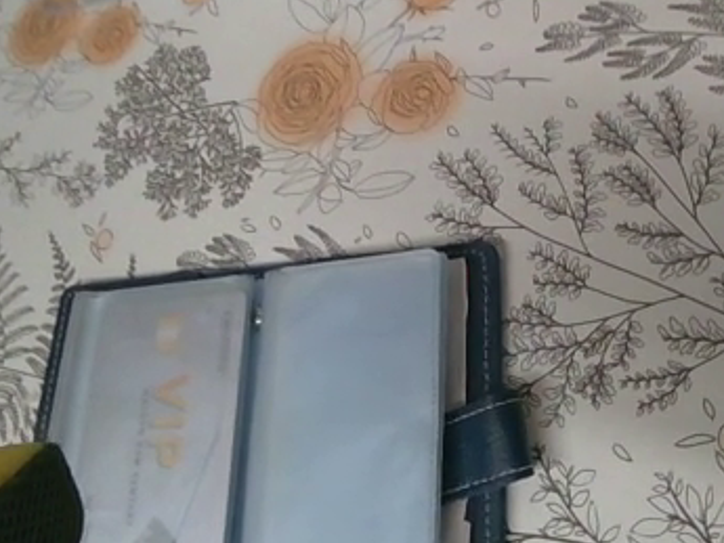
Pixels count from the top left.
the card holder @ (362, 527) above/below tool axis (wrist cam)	Down 9.7 cm.
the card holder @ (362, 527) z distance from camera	20.5 cm.
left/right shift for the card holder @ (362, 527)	Left 2.6 cm.
